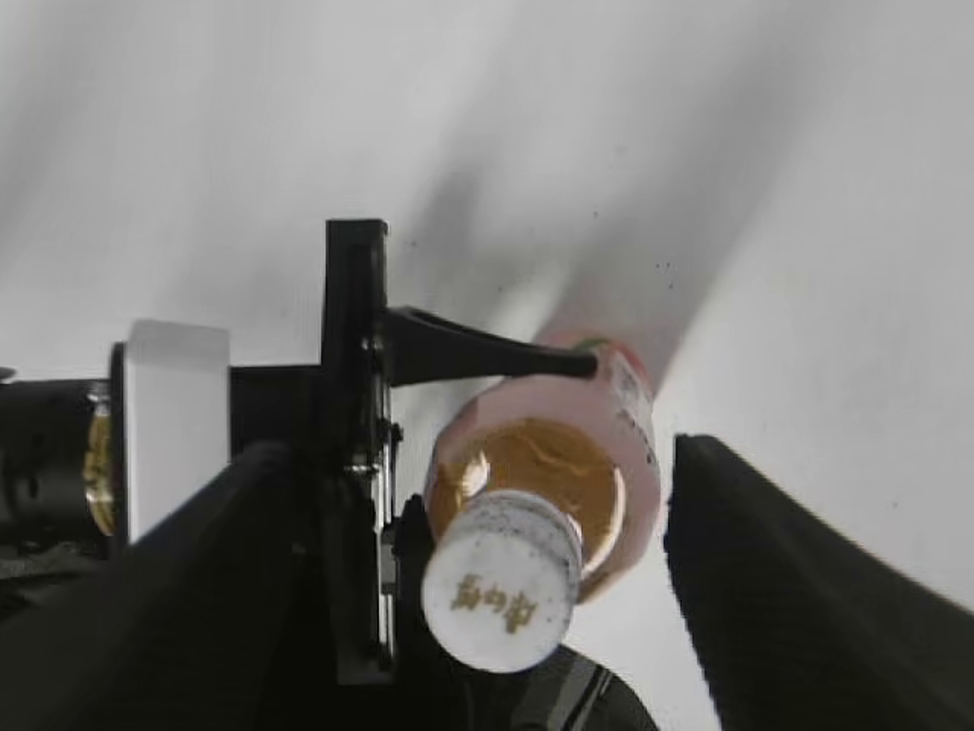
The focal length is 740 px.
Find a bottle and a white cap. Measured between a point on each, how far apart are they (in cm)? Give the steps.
Bottle: at (556, 552), depth: about 13.5 cm
White cap: at (506, 564), depth: about 13.5 cm
Gap across the image: about 0.9 cm
Depth gap = 13.5 - 13.5 = 0.0 cm
Straight-line distance = sqrt(gap across the image^2 + depth gap^2) = sqrt(0.9^2 + 0.0^2) = 0.9 cm
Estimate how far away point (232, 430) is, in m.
0.17
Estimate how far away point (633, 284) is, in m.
0.34
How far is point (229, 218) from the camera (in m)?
0.39
